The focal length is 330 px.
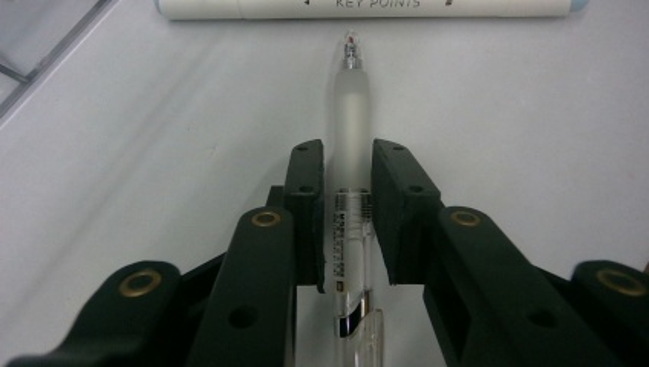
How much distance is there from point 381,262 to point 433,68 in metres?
0.070

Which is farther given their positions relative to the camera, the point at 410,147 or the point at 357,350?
the point at 410,147

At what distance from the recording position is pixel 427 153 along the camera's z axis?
113 millimetres

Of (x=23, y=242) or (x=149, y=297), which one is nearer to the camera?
(x=149, y=297)

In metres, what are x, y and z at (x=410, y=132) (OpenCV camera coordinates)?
(0.030, -0.018, 0.114)

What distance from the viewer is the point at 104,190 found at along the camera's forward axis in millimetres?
111

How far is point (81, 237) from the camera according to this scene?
10.8cm

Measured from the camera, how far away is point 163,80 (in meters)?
0.116

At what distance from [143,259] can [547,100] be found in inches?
5.79

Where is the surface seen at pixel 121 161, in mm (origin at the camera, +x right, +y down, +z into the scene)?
(-69, -8, 112)

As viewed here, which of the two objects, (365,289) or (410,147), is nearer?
(365,289)

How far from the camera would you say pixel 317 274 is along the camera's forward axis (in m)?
0.083

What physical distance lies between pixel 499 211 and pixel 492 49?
5.8cm

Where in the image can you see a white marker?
[360,6]

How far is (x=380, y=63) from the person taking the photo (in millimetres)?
117

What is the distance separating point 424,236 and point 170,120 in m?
0.092

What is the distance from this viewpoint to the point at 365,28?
119mm

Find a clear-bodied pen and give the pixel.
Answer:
[352,130]

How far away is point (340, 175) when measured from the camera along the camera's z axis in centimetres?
9.7
